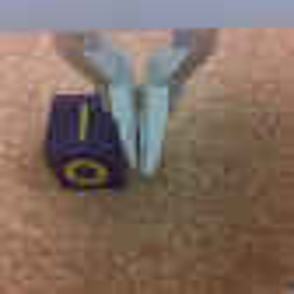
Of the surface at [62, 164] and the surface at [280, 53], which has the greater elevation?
The surface at [62, 164]
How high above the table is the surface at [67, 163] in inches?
Approximately 1.3 inches
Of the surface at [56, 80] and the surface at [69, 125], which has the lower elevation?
The surface at [56, 80]
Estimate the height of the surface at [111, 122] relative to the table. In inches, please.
Approximately 1.8 inches
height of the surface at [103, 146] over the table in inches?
Approximately 1.7 inches
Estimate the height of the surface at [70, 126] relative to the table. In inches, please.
Approximately 1.7 inches
